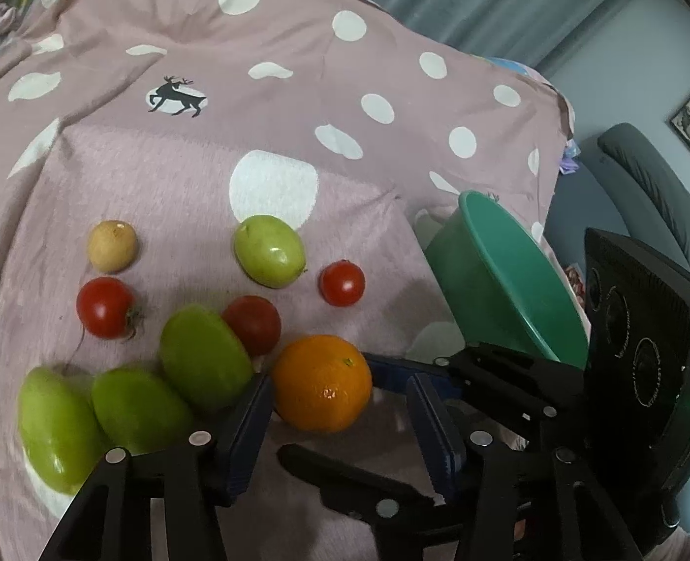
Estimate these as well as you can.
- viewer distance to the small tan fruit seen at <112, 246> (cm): 11.4
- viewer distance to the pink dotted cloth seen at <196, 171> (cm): 17.1
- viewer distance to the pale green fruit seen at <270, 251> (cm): 15.8
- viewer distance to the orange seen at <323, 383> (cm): 11.3
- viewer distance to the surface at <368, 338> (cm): 17.9
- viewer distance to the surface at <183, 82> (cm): 25.7
